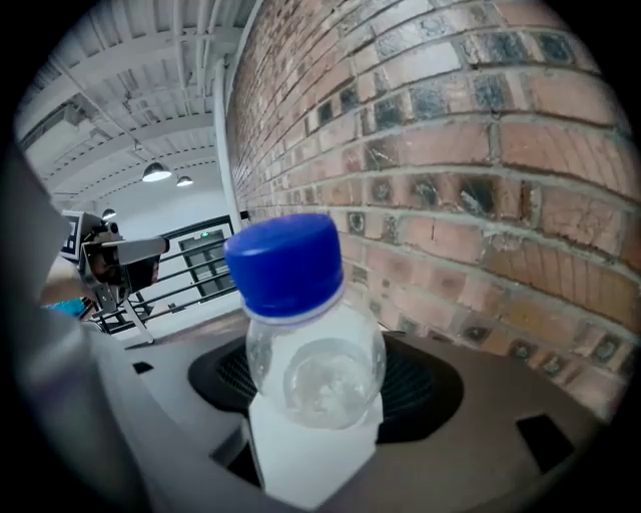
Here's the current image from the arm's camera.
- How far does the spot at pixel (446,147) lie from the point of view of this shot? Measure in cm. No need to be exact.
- Depth: 13 centimeters.
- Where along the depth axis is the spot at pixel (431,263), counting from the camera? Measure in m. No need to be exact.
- Around 0.19 meters.
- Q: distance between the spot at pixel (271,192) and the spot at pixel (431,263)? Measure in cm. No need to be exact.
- Around 67 centimeters, point to point.
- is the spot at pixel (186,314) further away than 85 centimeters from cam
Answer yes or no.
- yes
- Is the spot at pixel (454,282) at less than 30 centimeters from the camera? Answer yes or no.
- yes
